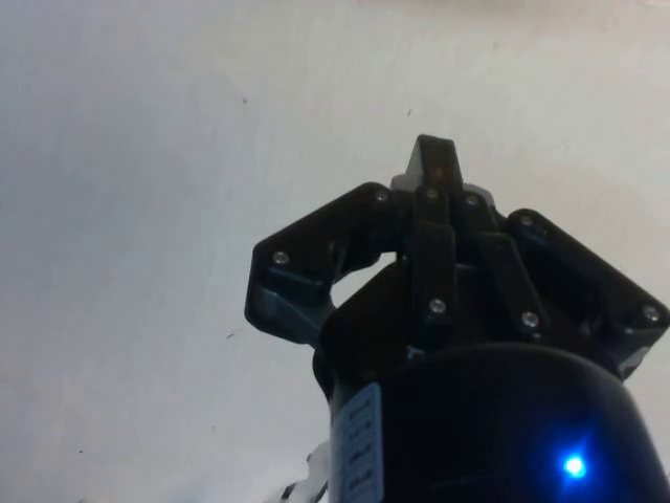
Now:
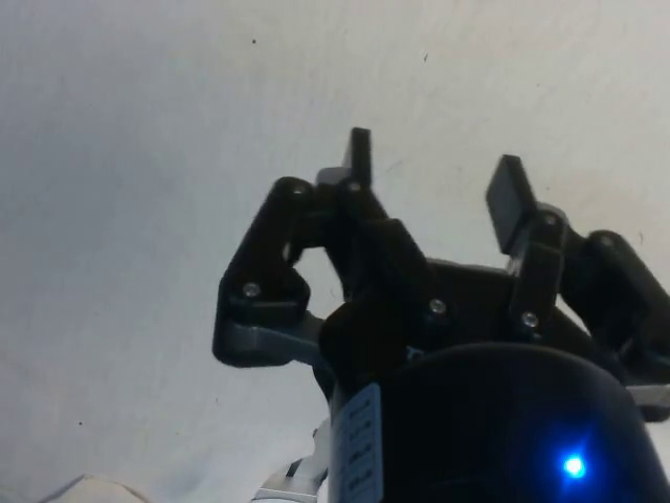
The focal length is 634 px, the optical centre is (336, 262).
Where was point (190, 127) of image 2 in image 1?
[187, 174]
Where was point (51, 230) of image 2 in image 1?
[53, 269]
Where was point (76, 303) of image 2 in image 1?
[77, 337]
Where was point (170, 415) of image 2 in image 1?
[167, 441]
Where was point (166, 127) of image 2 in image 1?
[164, 174]
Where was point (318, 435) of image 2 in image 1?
[312, 459]
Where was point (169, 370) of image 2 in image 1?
[166, 399]
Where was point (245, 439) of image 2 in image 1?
[240, 464]
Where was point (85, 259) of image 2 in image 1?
[85, 296]
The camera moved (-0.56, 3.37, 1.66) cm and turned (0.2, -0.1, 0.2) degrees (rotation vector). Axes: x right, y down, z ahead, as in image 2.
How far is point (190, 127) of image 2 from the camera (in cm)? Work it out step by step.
In image 1: (187, 174)
Lens distortion: small
With the camera's turn undone = (187, 174) rotated by (-0.2, 0.1, -0.2) degrees = (188, 177)
Parallax in y = 177 − 127 = 50 px
Pixels from centre = 177 − 262 = -85 px
Depth = (focal length × move down − pixels from centre × move ahead) / parallax = (634 × 3.37 − (-85) × 1.66) / 50 = (2136.58 − (-141.1)) / 50 = 2277.68 / 50 = 45.6 cm
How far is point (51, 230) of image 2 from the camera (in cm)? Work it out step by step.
In image 1: (53, 269)
Lens distortion: small
With the camera's turn undone = (53, 269) rotated by (-0.2, 0.1, -0.2) degrees = (54, 272)
Parallax in y = 272 − 230 = 42 px
Pixels from centre = 272 − 262 = 10 px
Depth = (focal length × move down − pixels from centre × move ahead) / parallax = (634 × 3.37 − 10 × 1.66) / 42 = (2136.58 − 16.6) / 42 = 2119.98 / 42 = 50.5 cm
